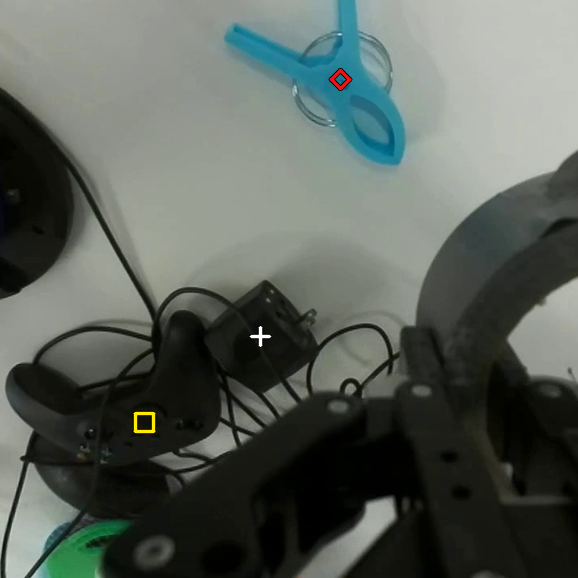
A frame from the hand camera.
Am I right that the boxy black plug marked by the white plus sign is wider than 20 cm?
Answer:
No
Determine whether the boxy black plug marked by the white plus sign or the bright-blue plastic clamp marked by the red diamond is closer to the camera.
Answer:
The bright-blue plastic clamp
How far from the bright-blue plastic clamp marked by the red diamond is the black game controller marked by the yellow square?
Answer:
About 27.2 cm
